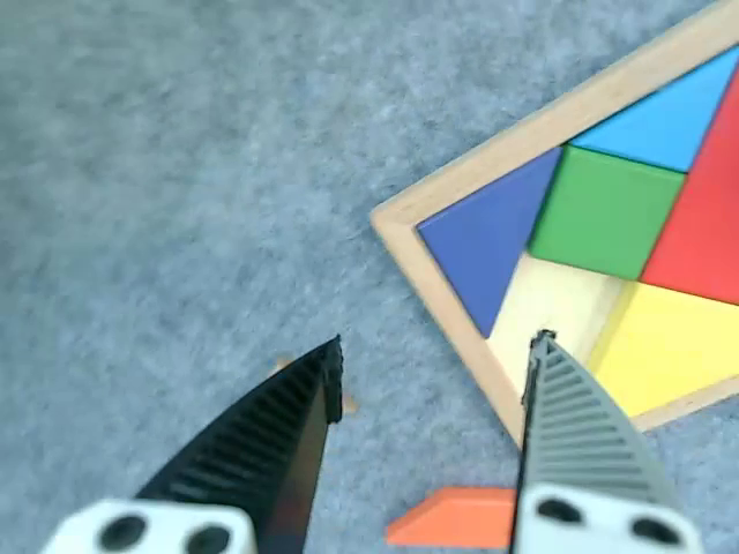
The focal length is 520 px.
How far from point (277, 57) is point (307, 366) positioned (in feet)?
0.296

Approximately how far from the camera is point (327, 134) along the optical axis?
159mm

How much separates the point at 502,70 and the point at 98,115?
12.1 cm

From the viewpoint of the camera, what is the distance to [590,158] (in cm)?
15.0

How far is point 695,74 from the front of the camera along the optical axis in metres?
0.140

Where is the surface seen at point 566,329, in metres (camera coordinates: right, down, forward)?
(0.069, 0.018, 0.182)

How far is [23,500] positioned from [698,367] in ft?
0.901

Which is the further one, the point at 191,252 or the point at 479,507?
the point at 479,507

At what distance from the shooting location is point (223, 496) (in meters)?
0.081

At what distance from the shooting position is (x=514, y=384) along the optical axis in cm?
18.8

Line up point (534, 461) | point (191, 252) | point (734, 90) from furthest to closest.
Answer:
point (191, 252) > point (734, 90) > point (534, 461)

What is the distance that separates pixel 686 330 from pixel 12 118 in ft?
0.735

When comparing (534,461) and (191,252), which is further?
(191,252)

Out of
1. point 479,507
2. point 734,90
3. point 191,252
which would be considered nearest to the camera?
point 734,90

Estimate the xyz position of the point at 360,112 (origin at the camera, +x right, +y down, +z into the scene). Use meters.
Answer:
(-0.002, -0.050, 0.156)

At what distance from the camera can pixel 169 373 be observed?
196mm

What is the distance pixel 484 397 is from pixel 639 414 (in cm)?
5.4

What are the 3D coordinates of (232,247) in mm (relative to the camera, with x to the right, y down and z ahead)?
(-46, -10, 175)

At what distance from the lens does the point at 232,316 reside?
186mm

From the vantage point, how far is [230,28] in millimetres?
147

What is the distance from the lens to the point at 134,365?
19.5 cm

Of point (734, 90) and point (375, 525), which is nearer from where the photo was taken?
point (734, 90)

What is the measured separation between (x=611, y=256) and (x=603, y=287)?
17 mm
